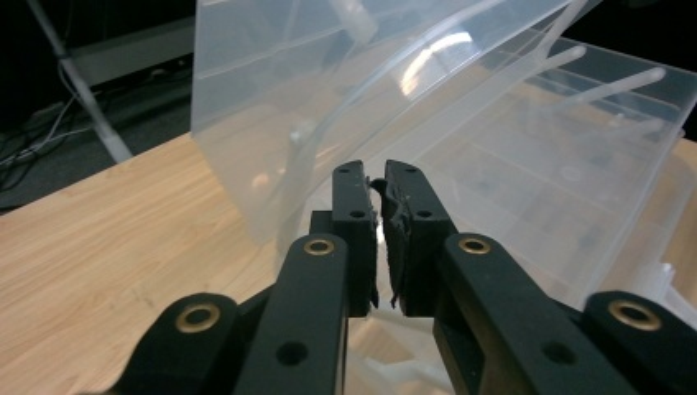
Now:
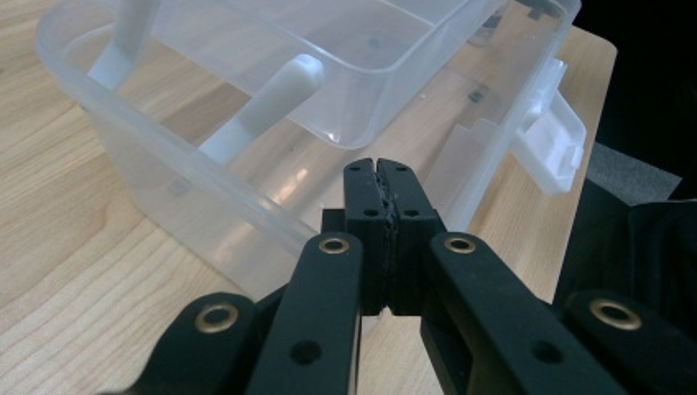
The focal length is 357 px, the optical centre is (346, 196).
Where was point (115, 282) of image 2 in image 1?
out of view
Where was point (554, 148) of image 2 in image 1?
hidden
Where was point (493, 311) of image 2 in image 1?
on the gripper
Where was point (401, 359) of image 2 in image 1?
out of view
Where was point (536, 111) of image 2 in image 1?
hidden
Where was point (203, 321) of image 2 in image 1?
on the gripper
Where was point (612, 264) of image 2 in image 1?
out of view
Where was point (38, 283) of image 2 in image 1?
out of view
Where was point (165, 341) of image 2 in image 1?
on the gripper
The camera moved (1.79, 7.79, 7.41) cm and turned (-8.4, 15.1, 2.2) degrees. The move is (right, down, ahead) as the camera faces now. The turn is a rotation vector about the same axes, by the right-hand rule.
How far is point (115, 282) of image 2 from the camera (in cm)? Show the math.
Match in image 1: out of view, so can't triangulate
Estimated depth: about 18.8 cm
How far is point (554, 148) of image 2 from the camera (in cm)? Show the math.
Match in image 1: hidden, so can't triangulate
Estimated depth: about 20.9 cm
